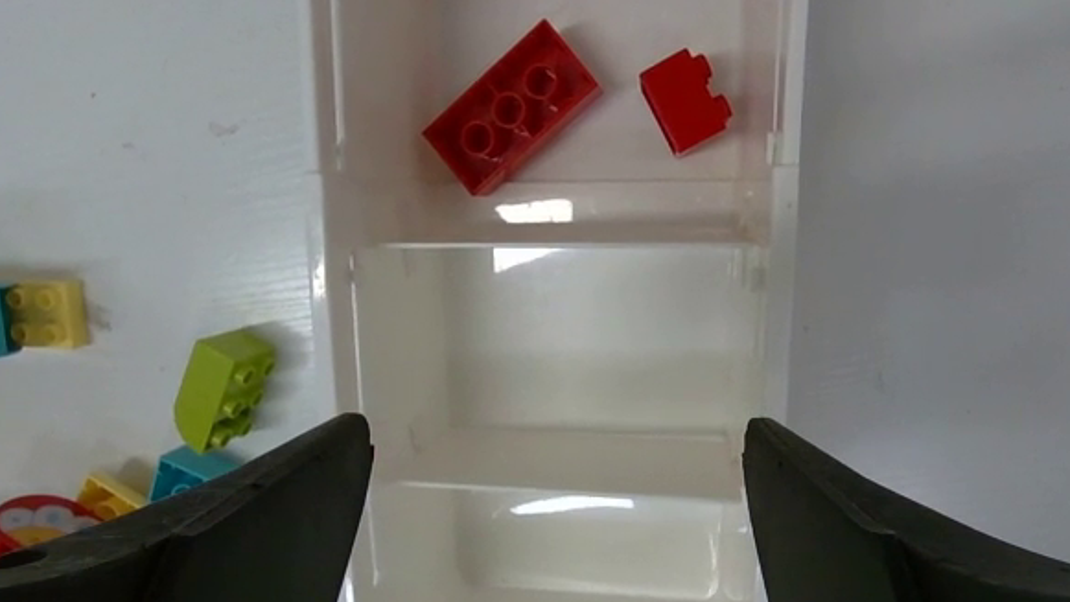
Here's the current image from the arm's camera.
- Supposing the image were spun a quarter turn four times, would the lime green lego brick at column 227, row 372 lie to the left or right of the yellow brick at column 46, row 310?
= right
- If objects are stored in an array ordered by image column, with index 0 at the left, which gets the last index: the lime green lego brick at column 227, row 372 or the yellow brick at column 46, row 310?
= the lime green lego brick
